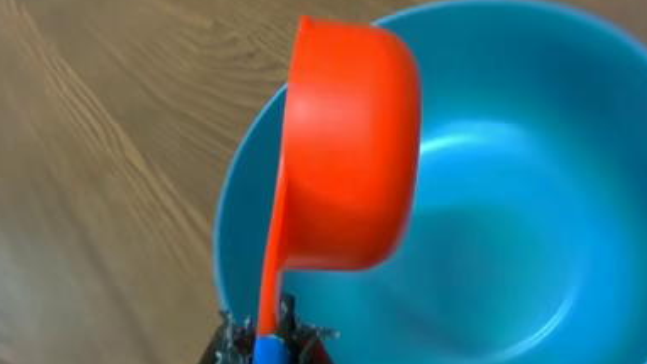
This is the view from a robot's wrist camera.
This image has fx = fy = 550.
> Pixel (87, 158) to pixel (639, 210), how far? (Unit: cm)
39.9
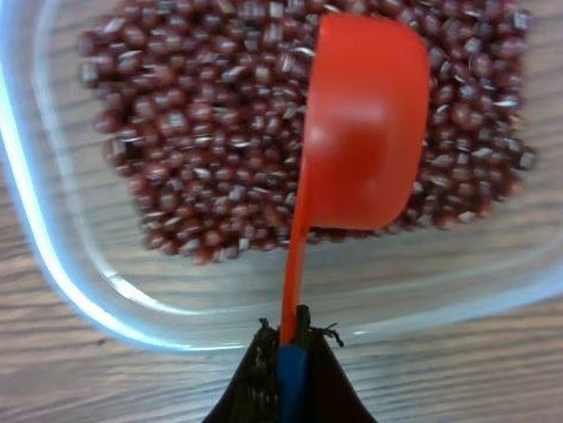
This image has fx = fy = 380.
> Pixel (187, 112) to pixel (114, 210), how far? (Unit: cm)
7.1
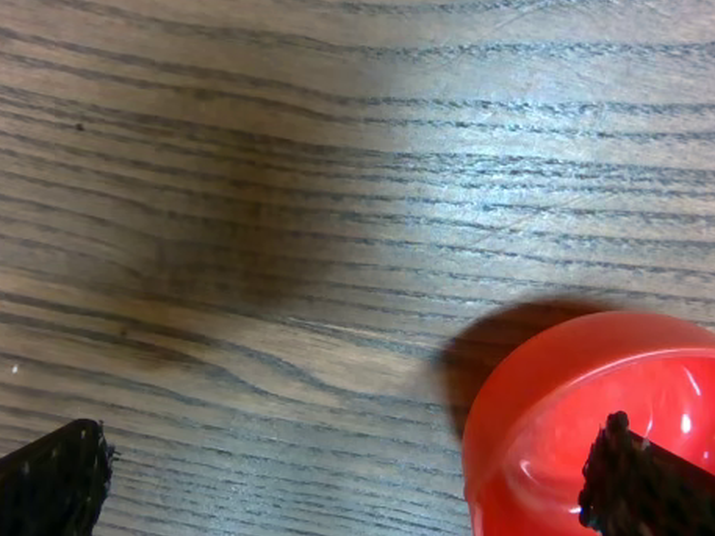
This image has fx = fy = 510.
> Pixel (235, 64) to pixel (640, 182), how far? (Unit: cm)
9.1
